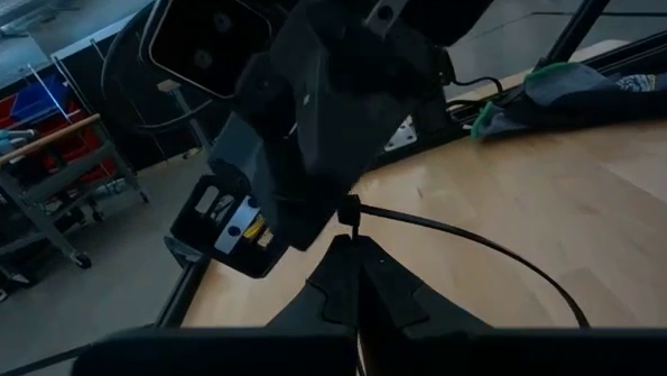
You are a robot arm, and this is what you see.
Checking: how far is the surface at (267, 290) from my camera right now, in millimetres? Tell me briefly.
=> From the viewpoint of this photo, the surface at (267, 290) is 392 mm away.
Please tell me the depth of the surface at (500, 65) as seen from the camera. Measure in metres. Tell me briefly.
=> The z-distance from the camera to the surface at (500, 65) is 2.969 m.
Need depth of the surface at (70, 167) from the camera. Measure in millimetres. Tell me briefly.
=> The distance between the lens and the surface at (70, 167) is 3120 mm.
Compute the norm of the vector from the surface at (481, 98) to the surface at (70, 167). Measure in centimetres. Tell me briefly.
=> The 3D distance between the surface at (481, 98) and the surface at (70, 167) comes to 359.7 cm.
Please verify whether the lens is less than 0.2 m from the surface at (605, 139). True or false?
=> False.
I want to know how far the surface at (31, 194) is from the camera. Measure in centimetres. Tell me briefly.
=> The surface at (31, 194) sits 270.6 cm from the camera.
